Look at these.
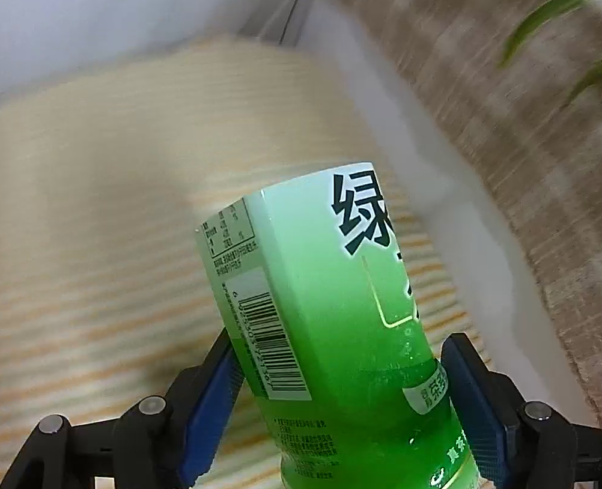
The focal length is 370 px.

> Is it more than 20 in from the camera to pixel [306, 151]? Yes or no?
no
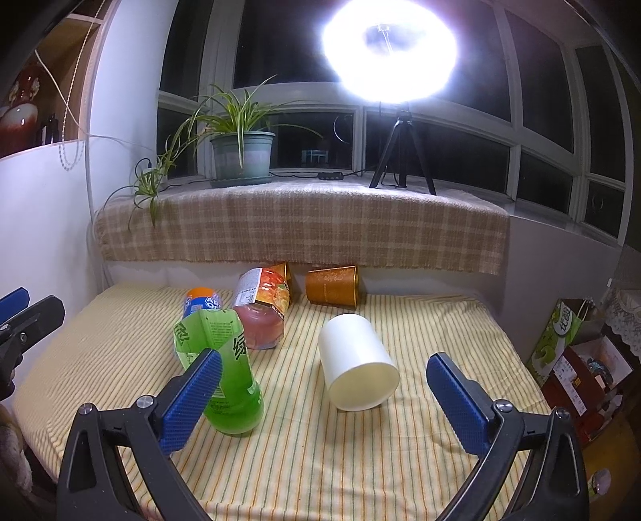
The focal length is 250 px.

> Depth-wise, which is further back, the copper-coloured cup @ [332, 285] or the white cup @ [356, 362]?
copper-coloured cup
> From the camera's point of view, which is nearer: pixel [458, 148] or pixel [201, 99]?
pixel [201, 99]
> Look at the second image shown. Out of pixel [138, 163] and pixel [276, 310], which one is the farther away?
pixel [138, 163]
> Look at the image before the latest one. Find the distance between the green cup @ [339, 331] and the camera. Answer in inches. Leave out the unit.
3.5
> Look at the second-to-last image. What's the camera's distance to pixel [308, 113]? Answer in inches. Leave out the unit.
10.5
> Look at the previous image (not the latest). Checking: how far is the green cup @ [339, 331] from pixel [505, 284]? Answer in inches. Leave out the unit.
6.4
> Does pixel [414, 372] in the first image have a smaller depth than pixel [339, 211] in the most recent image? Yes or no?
yes
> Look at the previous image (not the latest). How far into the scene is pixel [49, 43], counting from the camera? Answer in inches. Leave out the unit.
8.9
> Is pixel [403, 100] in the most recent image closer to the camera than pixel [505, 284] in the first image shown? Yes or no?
no
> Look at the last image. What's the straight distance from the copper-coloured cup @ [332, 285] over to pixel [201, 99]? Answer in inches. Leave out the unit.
44.6
